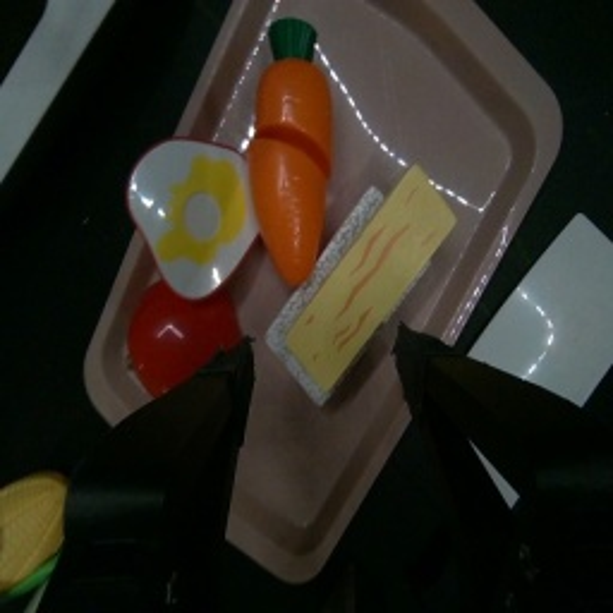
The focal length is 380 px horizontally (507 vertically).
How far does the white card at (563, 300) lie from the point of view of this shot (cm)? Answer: 17.8 cm
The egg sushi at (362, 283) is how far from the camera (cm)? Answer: 14.8 cm
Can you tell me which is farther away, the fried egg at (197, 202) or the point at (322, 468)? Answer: the point at (322, 468)
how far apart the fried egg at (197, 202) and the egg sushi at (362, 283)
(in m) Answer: 0.075 m
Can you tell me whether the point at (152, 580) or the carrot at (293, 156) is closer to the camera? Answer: the point at (152, 580)
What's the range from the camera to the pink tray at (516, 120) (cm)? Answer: 16.8 cm
